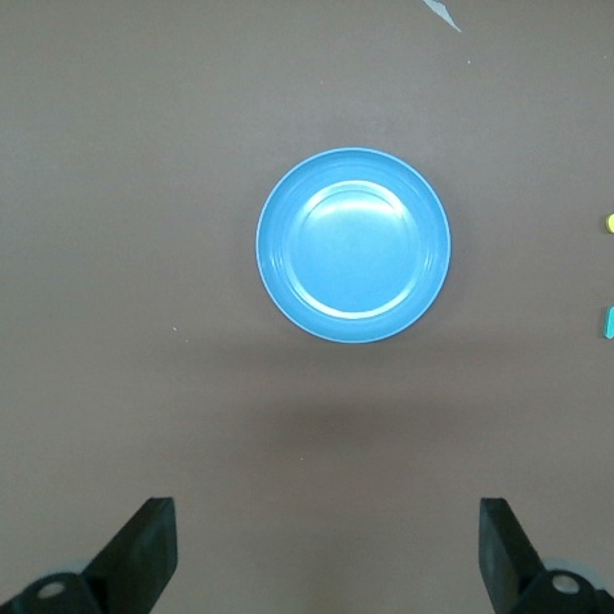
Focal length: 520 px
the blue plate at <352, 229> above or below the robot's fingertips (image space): Above.
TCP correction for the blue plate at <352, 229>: Right by 1 millimetre and up by 117 millimetres.
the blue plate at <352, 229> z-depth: 537 millimetres.
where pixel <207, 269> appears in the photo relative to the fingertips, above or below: Above.
